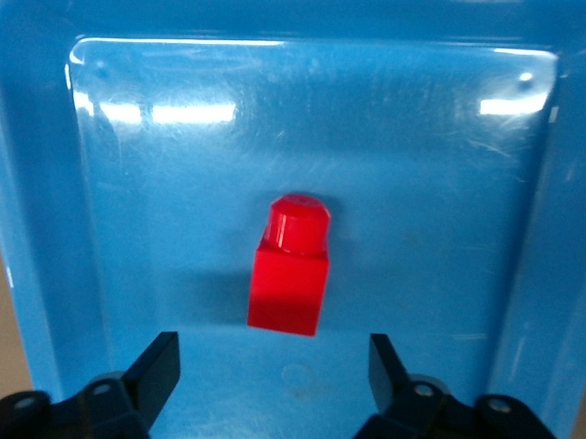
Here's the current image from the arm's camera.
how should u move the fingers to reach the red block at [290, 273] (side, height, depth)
0.8 cm to the right, 4.4 cm up and 1.6 cm back.

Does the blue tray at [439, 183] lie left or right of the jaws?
Right.

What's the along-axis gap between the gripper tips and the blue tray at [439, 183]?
About 0.5 cm.

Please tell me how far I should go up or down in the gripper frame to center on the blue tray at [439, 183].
8.1 cm up.

